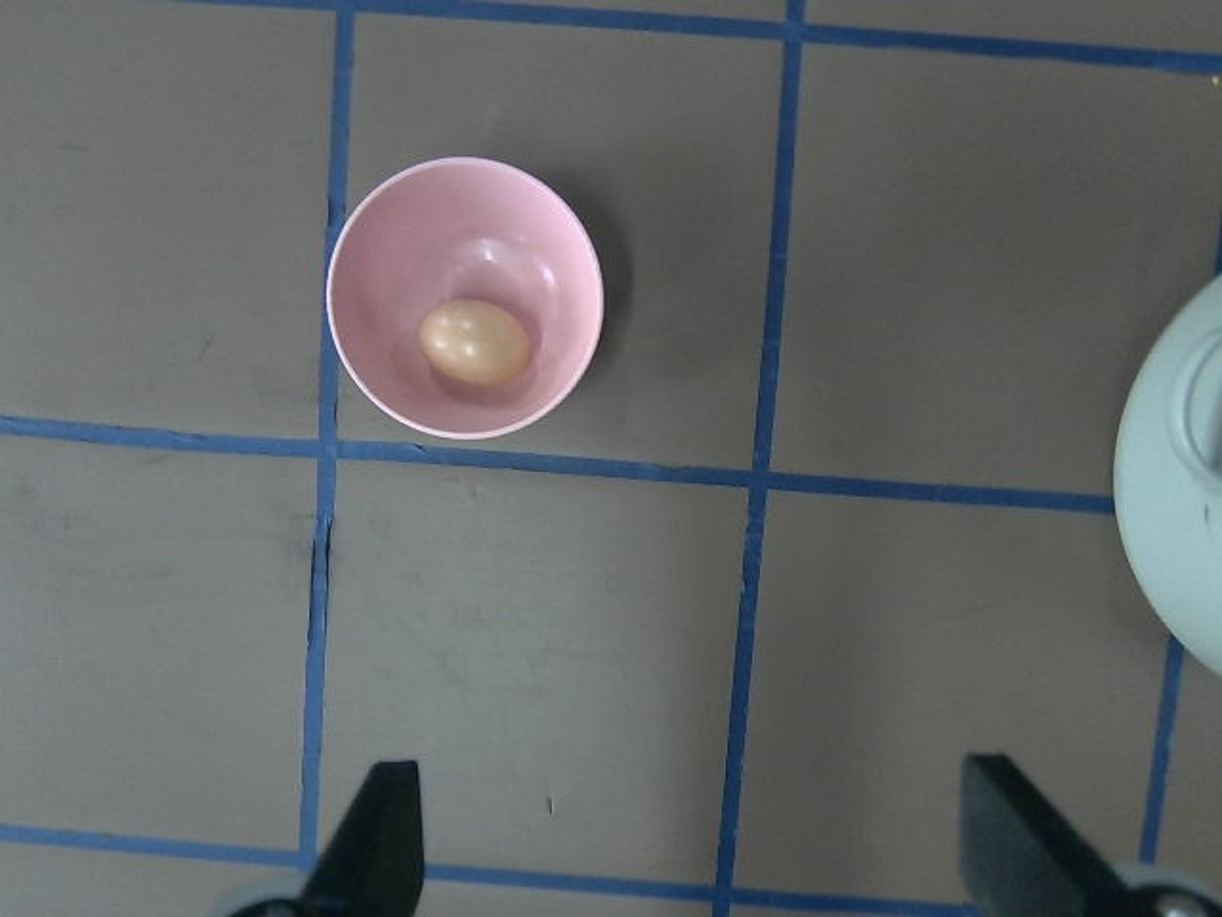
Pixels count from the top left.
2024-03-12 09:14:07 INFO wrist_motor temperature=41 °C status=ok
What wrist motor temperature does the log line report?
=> 41 °C
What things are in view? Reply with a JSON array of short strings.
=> ["pink bowl", "egg-shaped object", "pale round object at the right edge", "blue tape lines", "gray surface", "dark gripper fingers"]
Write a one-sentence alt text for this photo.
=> A pink bowl with an egg-shaped object inside sits on a gray surface marked with a grid of blue tape.
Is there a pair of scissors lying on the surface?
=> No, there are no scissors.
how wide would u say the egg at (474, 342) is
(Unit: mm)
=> 57mm.
